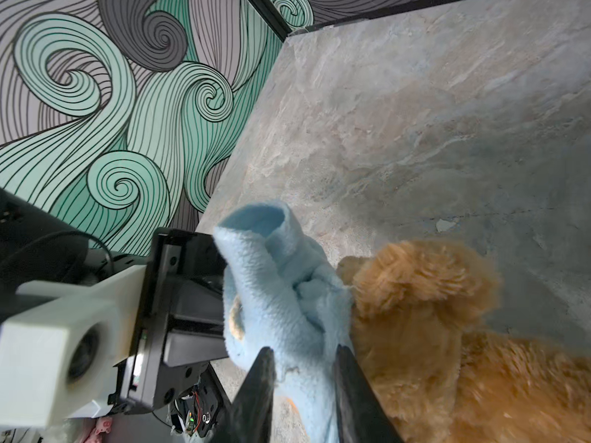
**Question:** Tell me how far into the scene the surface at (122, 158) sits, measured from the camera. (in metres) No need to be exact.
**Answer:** 0.59 m

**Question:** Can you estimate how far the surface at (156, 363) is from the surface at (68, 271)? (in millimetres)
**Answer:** 86 mm

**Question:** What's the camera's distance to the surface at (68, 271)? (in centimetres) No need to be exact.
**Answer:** 17 cm

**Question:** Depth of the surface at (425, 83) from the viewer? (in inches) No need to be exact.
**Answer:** 14 in

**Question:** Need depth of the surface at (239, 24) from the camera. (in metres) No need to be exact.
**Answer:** 0.64 m

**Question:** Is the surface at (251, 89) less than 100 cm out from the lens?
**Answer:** yes

